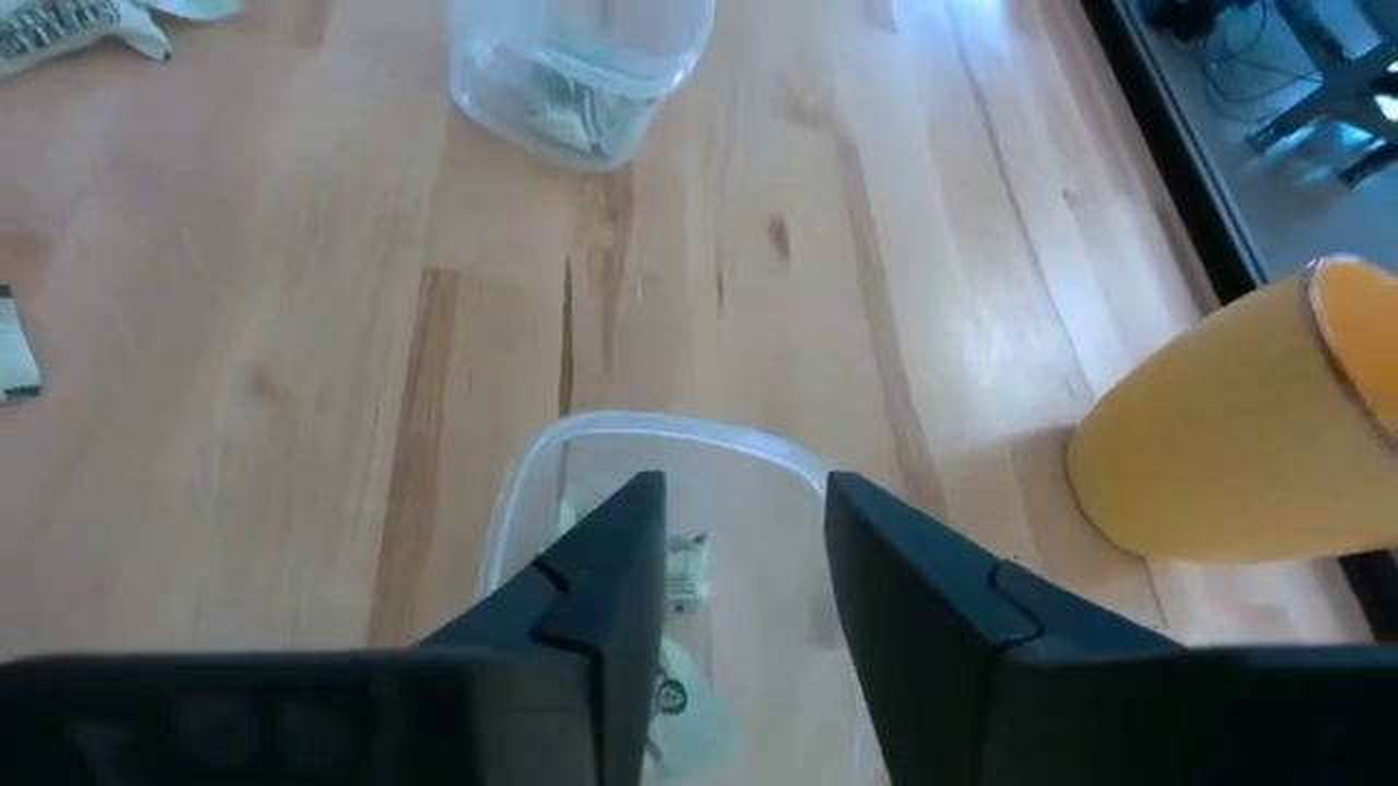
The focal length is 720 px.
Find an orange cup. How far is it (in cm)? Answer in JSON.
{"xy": [1235, 448], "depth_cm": 21.4}
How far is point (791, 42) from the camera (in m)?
0.345
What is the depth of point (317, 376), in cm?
19.0
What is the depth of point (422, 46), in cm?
25.6
